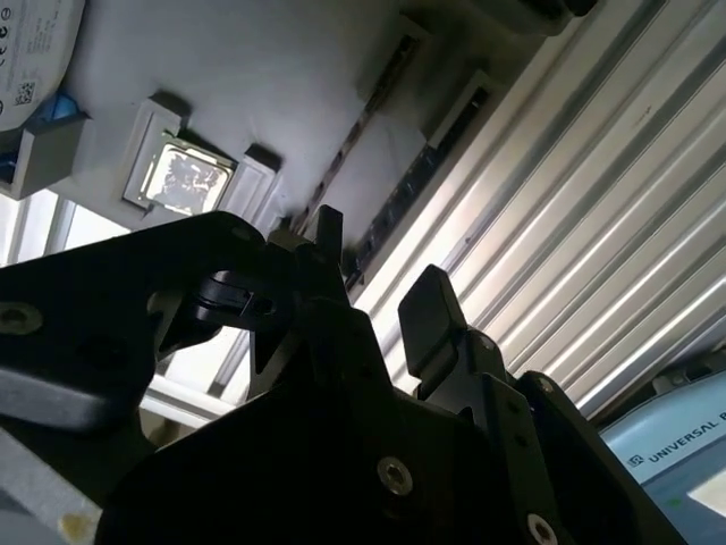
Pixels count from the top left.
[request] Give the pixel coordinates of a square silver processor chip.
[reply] <188, 175>
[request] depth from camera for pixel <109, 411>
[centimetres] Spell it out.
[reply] Six centimetres.
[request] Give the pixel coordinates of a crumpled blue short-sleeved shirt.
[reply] No crumpled blue short-sleeved shirt in view.
